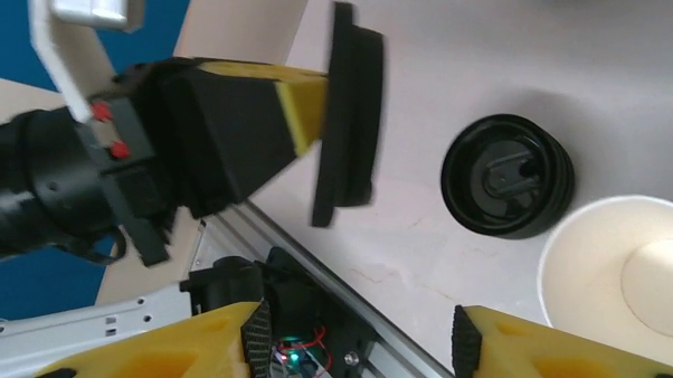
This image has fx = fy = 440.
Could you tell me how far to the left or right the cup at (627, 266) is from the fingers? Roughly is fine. Right: 7 inches
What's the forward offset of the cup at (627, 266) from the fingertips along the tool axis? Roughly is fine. 7 inches
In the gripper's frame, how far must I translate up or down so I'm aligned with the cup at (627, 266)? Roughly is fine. Down: 5 inches
